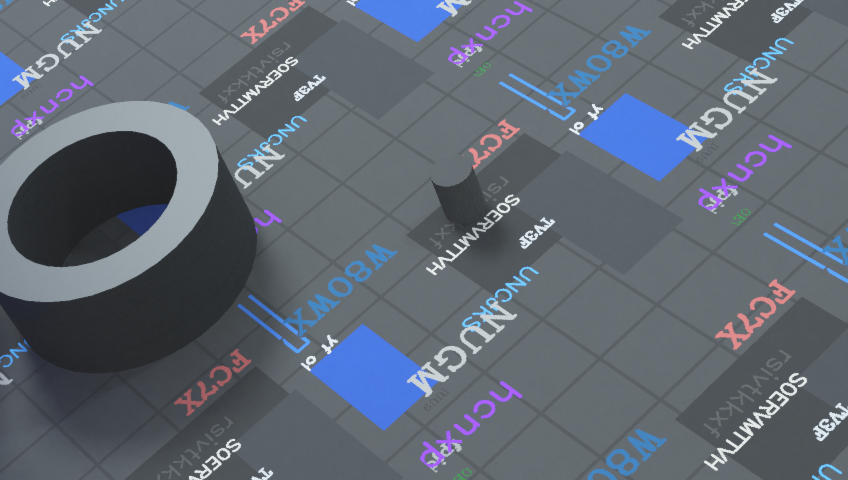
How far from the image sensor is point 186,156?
0.763m

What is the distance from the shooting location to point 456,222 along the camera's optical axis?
30.00 inches

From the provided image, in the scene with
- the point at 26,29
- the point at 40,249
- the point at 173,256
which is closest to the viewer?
the point at 173,256

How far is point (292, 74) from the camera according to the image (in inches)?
33.63

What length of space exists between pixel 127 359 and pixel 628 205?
0.707ft

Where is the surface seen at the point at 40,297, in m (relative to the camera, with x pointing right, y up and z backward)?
(-0.153, -0.023, -0.731)

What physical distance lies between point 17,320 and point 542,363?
0.725 ft

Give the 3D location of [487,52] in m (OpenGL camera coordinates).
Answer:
(0.029, 0.085, -0.827)

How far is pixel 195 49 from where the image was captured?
88.6 cm

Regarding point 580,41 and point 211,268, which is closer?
point 211,268

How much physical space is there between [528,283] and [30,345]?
0.216m

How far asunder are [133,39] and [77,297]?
0.714 feet

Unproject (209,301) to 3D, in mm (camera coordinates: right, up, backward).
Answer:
(-89, -25, -755)

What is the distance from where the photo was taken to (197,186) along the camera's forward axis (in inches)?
29.48

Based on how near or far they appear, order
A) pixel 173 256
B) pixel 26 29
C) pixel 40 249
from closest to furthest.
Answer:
1. pixel 173 256
2. pixel 40 249
3. pixel 26 29

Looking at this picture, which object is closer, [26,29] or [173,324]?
[173,324]

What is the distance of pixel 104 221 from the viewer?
82.2 centimetres

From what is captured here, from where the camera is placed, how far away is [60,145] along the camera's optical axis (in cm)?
79.0

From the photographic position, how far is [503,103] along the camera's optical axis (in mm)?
802

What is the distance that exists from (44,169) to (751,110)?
30.2 centimetres

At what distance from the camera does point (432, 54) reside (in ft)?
2.745

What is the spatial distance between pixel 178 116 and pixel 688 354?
0.245m
